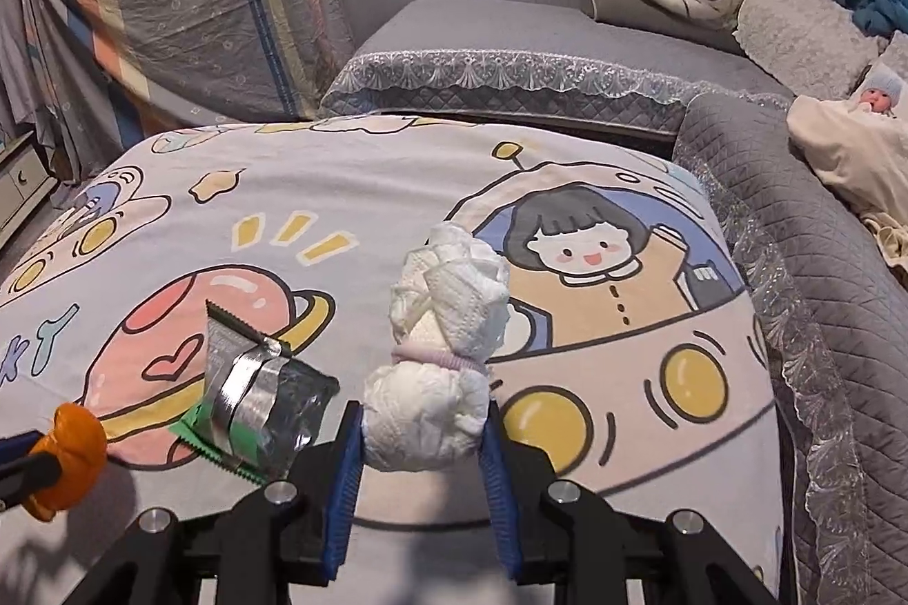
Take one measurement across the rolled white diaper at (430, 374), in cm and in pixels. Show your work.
Real size ≈ 7.2 cm
Opposite edges: (410, 470), (462, 229)
Size in pixels = sqrt((462 - 410)^2 + (470 - 229)^2) = 247 px
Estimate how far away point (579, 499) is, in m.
0.075
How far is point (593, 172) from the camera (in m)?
0.304
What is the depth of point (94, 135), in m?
1.603
